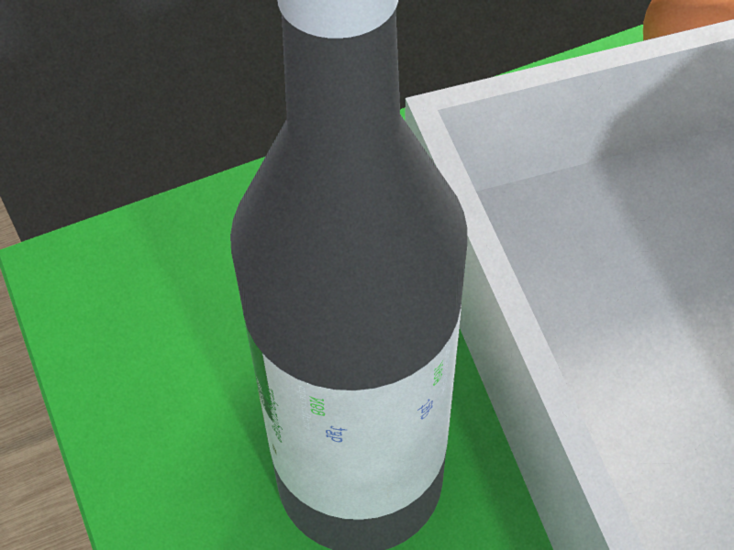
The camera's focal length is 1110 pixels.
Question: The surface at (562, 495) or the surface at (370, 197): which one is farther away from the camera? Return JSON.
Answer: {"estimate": "surface at (562, 495)"}

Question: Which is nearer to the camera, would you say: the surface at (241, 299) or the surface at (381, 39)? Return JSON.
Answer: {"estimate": "surface at (381, 39)"}

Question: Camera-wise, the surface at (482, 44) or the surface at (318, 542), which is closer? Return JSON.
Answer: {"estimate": "surface at (318, 542)"}

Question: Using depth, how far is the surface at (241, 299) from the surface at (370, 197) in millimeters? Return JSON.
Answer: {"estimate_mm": 73}

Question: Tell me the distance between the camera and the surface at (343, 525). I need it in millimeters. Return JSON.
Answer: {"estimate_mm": 461}

